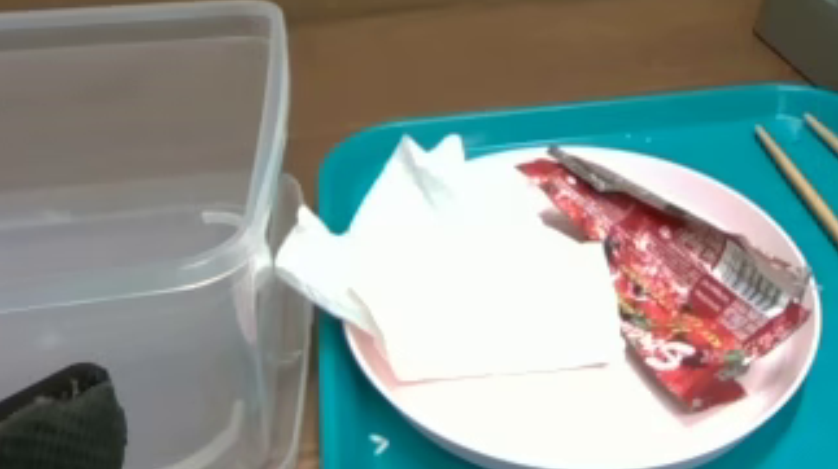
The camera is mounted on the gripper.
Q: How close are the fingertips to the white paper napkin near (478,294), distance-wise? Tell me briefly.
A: My estimate: 233 millimeters.
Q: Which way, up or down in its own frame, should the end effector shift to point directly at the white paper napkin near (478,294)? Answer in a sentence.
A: Move the gripper down.
